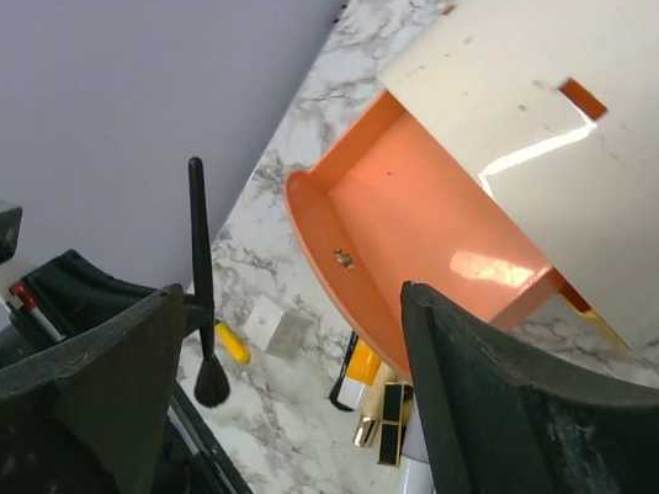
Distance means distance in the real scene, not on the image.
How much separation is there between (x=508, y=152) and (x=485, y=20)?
7.9 cm

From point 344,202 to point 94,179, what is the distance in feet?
1.643

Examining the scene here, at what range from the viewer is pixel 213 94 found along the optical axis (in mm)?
786

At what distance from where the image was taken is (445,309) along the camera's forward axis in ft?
0.386

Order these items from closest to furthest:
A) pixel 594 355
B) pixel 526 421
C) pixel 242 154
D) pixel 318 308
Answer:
pixel 526 421 < pixel 594 355 < pixel 318 308 < pixel 242 154

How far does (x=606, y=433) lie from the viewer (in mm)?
50

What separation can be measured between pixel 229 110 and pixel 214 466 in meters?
0.550

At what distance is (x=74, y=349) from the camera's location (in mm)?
93

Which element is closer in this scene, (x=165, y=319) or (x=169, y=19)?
(x=165, y=319)

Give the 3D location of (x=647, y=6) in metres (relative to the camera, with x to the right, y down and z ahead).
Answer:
(0.133, -0.100, 0.200)

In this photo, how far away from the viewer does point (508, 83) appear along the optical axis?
225mm

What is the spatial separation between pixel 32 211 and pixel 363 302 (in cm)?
59.9

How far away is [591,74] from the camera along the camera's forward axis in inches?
8.13

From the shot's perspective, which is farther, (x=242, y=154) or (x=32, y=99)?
(x=242, y=154)

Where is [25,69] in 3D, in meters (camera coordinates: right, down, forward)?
(-0.406, -0.237, 0.618)

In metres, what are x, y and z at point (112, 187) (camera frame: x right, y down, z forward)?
(-0.337, -0.092, 0.736)

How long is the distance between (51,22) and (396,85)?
22.70 inches

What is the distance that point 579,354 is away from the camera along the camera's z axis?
396mm

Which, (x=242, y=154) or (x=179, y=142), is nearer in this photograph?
(x=179, y=142)

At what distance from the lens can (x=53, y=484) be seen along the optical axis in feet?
0.239

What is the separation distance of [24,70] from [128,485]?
694mm

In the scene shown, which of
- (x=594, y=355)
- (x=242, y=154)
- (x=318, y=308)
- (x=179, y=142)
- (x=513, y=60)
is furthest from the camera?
(x=242, y=154)

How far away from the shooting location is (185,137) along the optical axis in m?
0.780
